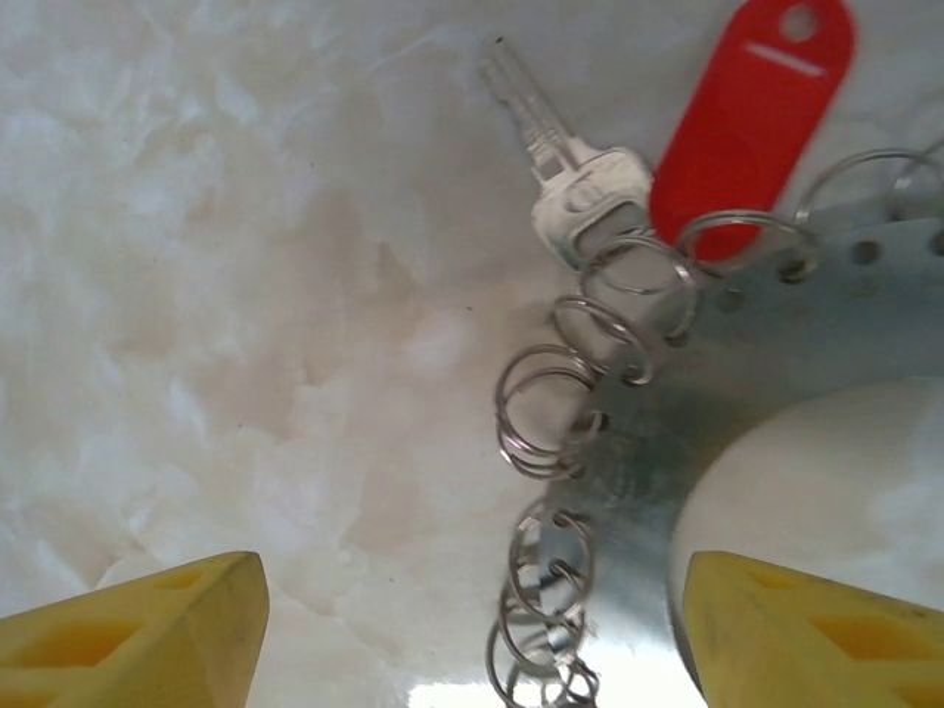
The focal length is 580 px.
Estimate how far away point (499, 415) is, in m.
0.12
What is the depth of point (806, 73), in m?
0.10
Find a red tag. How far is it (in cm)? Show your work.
Position in the image: (772, 80)
Endpoints: (697, 91), (802, 147)
Size in pixels = √((802 − 697)² + (147 − 91)²) = 119 px
Actual size ≈ 2.1 cm
Distance = focal length × actual size ÷ size in pixels = 580 × 2.1 ÷ 119 = 10.2 cm
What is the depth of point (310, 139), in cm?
13.7
